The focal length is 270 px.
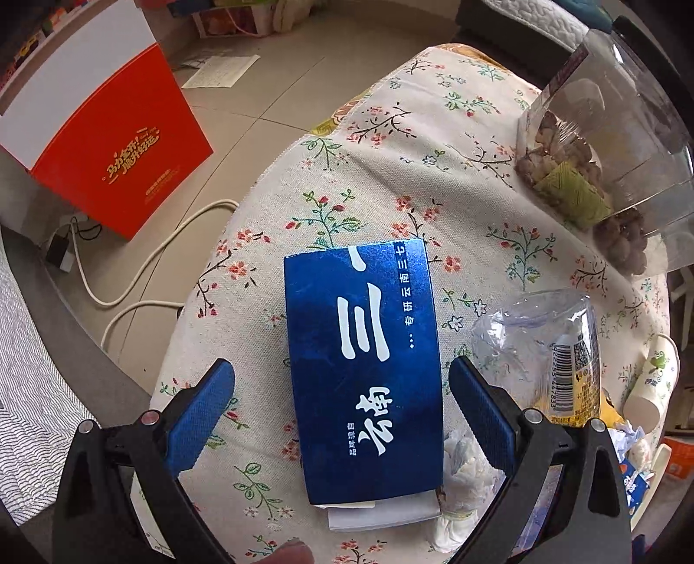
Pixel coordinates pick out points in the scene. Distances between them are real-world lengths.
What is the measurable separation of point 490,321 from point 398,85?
7.71 inches

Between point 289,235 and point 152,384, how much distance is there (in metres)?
0.419

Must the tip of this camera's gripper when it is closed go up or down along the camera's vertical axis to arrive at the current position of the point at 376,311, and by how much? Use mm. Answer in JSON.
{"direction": "up", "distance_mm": 26}

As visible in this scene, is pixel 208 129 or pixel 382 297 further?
pixel 208 129

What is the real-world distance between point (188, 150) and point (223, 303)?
42.8 cm

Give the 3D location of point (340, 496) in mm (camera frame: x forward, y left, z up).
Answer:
(81, 1, -81)

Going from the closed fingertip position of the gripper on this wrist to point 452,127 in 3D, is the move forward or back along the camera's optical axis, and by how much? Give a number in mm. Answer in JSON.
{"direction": "forward", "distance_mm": 30}

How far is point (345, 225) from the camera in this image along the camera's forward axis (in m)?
0.142

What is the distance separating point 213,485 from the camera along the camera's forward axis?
10.9 centimetres

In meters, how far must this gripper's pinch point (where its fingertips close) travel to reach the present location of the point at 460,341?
0.065

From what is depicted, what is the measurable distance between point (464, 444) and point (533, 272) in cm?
11.5

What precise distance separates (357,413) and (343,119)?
20.1 centimetres

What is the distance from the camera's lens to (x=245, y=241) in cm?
13.9

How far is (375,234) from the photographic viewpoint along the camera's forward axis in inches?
5.59

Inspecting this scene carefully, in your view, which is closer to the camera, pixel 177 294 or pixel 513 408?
pixel 513 408

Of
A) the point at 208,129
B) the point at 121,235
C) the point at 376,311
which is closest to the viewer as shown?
the point at 376,311

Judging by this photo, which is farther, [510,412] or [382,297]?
[382,297]

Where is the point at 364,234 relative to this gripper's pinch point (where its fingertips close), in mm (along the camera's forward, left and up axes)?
(11, -12, 63)

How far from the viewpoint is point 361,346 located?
0.093 meters

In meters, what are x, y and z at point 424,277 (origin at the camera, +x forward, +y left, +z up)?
(0.098, -0.031, 0.004)

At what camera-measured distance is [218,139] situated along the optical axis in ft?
1.493

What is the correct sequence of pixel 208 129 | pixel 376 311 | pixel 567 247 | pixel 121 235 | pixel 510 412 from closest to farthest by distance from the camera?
pixel 510 412
pixel 376 311
pixel 567 247
pixel 121 235
pixel 208 129

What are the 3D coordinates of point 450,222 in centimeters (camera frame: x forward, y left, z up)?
(14.5, -6.4, 3.8)

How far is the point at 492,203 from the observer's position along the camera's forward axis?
0.448 ft

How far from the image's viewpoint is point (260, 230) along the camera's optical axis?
140mm

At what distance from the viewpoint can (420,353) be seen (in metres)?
0.092

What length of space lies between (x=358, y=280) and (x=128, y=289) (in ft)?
1.617
